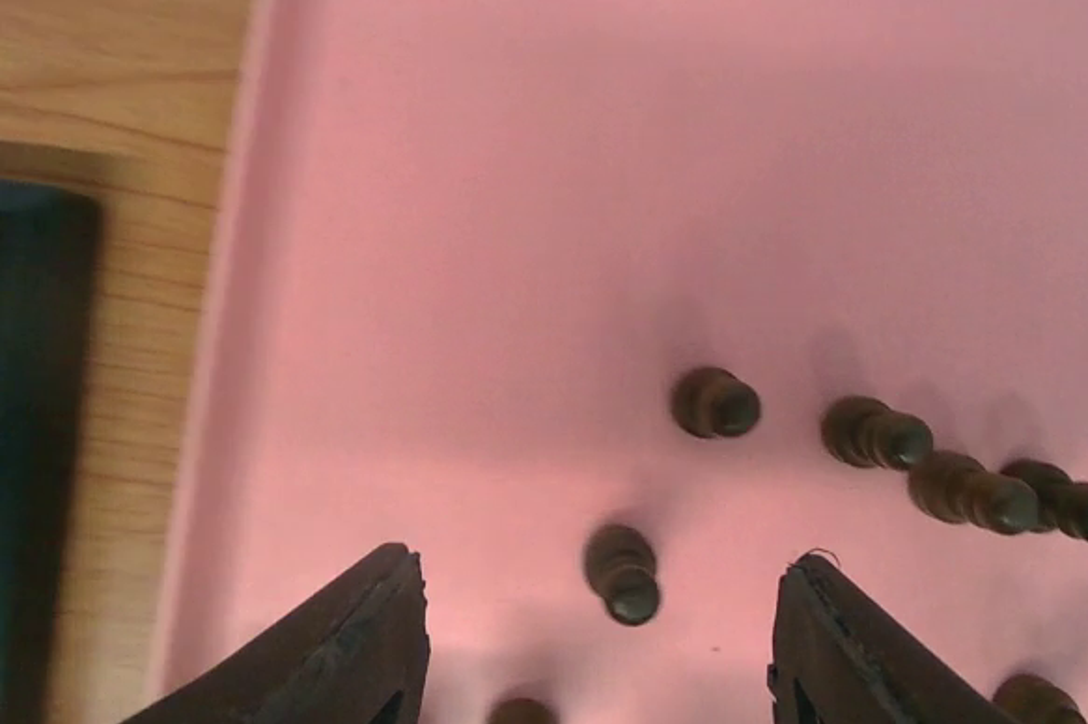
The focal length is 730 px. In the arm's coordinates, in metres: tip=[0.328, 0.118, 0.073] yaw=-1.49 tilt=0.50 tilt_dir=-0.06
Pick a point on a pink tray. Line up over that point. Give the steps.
Pink tray: pixel (579, 144)
Where the gripper would land: (585, 505)
Gap right in the picture ≈ -0.002 m
Gap up in the picture ≈ 0.078 m
Picture right, in the arm's axes = (cos(yaw), sin(yaw)) = (cos(-1.49), sin(-1.49)) = (0.081, -0.997)
Picture up, in the arm's axes = (-sin(yaw), cos(yaw)) = (0.997, 0.081)
Move = gap right × picture right + gap up × picture up = -0.002 × (0.081, -0.997) + 0.078 × (0.997, 0.081) = (0.078, 0.008) m
New position = tip + move = (0.328, 0.118) + (0.078, 0.008) = (0.406, 0.126) m
Length of the move = √(0.078² + 0.008²) = 0.078 m
Already lined up (within 0.02 m)? 0.078 ≥ 0.02, so no
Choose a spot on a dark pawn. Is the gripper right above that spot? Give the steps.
Dark pawn: pixel (864, 433)
Where the gripper would land: (585, 505)
Gap right in the picture ≈ 0.056 m
Gap up in the picture ≈ 0.017 m
Picture right, in the arm's axes = (cos(yaw), sin(yaw)) = (cos(-1.49), sin(-1.49)) = (0.081, -0.997)
Picture up, in the arm's axes = (-sin(yaw), cos(yaw)) = (0.997, 0.081)
Move = gap right × picture right + gap up × picture up = 0.056 × (0.081, -0.997) + 0.017 × (0.997, 0.081) = (0.021, -0.054) m
New position = tip + move = (0.328, 0.118) + (0.021, -0.054) = (0.349, 0.064) m
Length of the move = √(0.021² + (-0.054)²) = 0.058 m
Lined up (within 0.02 m)? 0.058 ≥ 0.02, so no
